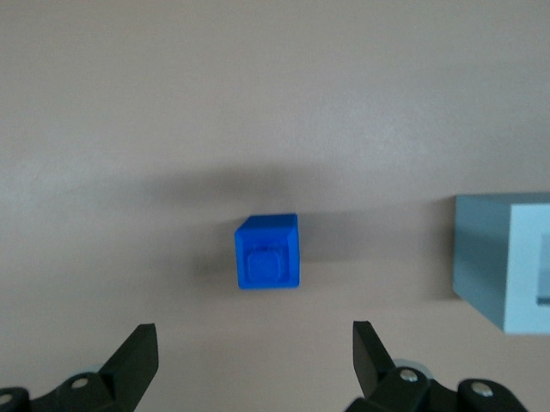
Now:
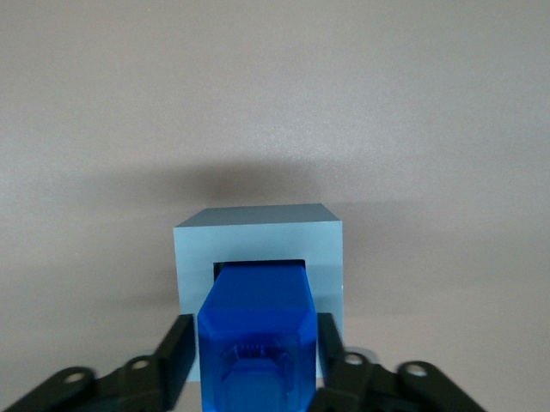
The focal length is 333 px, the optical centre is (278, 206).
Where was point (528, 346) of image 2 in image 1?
out of view
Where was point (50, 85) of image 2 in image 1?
[326, 94]
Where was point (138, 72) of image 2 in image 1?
[402, 81]
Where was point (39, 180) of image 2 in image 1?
[310, 174]
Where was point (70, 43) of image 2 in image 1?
[345, 58]
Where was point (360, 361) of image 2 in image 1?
on the gripper
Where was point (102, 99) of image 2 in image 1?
[369, 105]
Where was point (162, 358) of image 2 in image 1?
on the gripper
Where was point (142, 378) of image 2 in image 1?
on the gripper
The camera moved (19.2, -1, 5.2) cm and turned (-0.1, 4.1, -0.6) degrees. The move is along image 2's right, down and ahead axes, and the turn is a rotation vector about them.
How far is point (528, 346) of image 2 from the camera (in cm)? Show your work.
Same point in image 1: out of view, so can't triangulate
Depth by eye ≈ 27.3 cm
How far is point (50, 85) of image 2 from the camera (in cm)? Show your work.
Same point in image 1: (326, 94)
Lens distortion: small
Without the rotation = (326, 94) rotated by (0.1, -4.1, 0.6) degrees = (303, 95)
Shift in x = 303 − 50 = 253 px
Pixels from centre = 303 − 278 = 25 px
Depth = (focal length × move right − pixels from centre × move ahead) ÷ shift = (333 × 19.2 − 25 × 5.2) ÷ 253 = (6393.6 − 130) ÷ 253 = 6263.6 ÷ 253 = 24.8 cm
